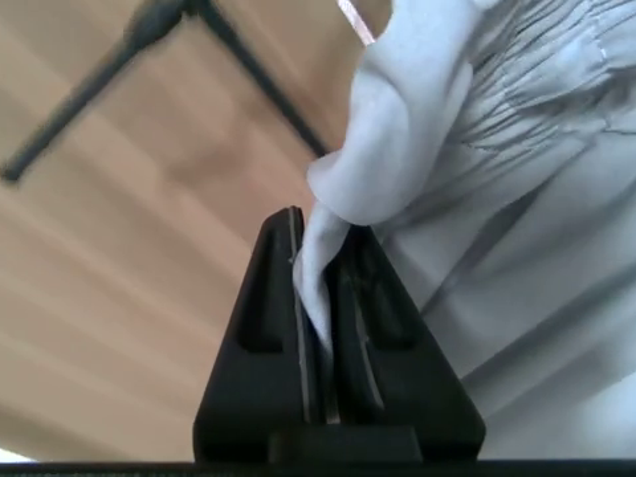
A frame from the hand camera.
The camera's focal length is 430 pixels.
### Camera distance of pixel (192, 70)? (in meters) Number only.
0.589

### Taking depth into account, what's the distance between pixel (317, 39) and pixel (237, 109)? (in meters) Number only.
0.150

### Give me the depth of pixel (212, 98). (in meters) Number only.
0.615

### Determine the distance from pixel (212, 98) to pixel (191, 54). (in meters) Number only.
0.065

